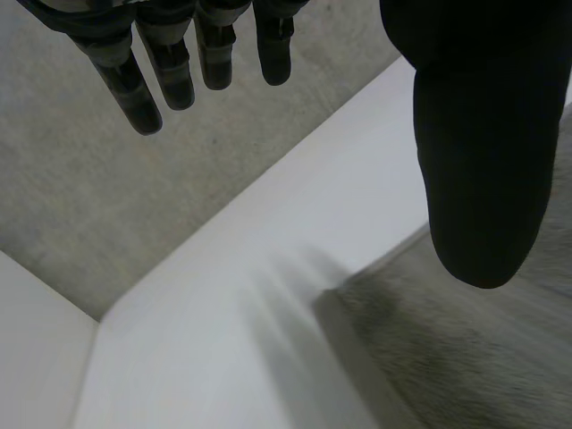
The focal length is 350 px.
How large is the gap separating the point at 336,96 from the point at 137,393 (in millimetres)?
565

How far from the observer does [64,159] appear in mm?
531

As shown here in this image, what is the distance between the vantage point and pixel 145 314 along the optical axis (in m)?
0.504

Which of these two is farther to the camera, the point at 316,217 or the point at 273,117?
the point at 273,117

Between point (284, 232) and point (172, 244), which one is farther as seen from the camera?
point (172, 244)

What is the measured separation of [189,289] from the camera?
1.571ft

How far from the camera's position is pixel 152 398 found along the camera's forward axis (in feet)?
1.128

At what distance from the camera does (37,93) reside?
498 millimetres

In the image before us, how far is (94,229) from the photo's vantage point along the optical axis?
0.571 meters

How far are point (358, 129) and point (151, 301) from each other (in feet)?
1.341

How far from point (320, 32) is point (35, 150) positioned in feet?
1.636

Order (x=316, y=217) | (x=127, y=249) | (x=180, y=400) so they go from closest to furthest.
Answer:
(x=180, y=400) → (x=316, y=217) → (x=127, y=249)

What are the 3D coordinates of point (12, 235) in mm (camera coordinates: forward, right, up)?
(532, -419, -28)

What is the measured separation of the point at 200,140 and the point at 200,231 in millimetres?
156

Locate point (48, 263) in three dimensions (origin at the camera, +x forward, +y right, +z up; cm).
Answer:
(55.9, -38.3, -7.4)

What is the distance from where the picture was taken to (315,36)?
61.5 cm

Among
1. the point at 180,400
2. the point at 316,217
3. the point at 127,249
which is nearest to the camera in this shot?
the point at 180,400

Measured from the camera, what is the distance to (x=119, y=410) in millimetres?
359

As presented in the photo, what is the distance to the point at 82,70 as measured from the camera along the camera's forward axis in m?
0.509

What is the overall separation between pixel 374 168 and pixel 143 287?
16.66 inches

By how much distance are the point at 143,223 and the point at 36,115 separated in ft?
0.718

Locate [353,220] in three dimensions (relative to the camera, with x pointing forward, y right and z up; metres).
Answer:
(0.372, 0.071, -0.003)

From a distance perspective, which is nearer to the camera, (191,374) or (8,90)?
(191,374)
